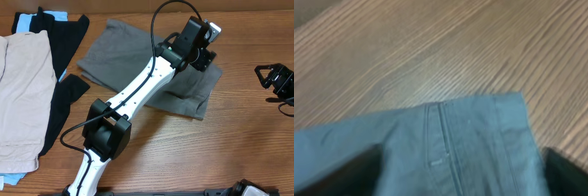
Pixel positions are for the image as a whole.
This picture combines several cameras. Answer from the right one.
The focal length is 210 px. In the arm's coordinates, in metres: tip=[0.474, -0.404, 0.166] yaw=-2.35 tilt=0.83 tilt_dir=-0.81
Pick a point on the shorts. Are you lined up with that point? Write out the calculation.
Shorts: at (464, 138)
Spot straight below the gripper: (458, 159)
Gap right in the image ≈ 0.006 m
Gap up in the image ≈ 0.024 m
Image right, in the arm's axes = (cos(yaw), sin(yaw)) = (cos(-2.35), sin(-2.35)) = (-0.703, -0.711)
Image up, in the arm's axes = (-sin(yaw), cos(yaw)) = (0.711, -0.703)
Move = gap right × image right + gap up × image up = 0.006 × (-0.703, -0.711) + 0.024 × (0.711, -0.703) = (0.013, -0.021) m
Goal = tip + move = (0.474, -0.404) + (0.013, -0.021) = (0.487, -0.425) m
Distance to move = √(0.013² + (-0.021)²) = 0.025 m
Lined up (within 0.02 m)? 0.025 ≥ 0.02, so no
